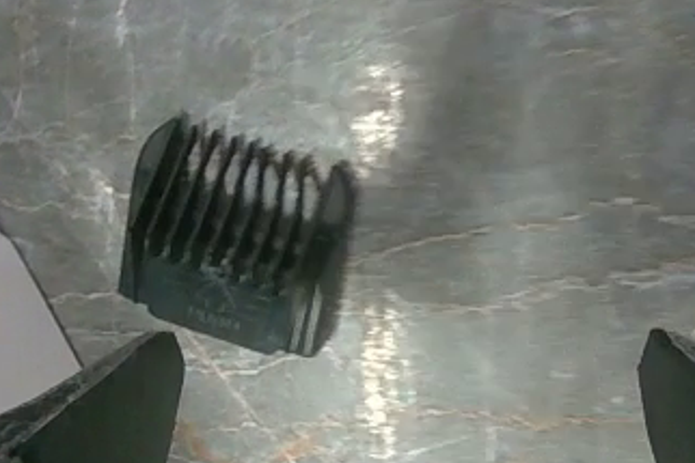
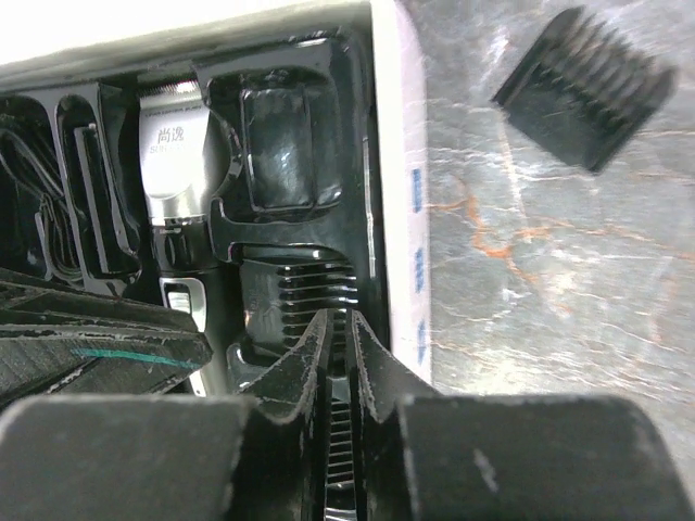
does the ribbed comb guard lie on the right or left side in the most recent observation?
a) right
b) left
a
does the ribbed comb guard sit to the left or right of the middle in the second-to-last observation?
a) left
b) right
a
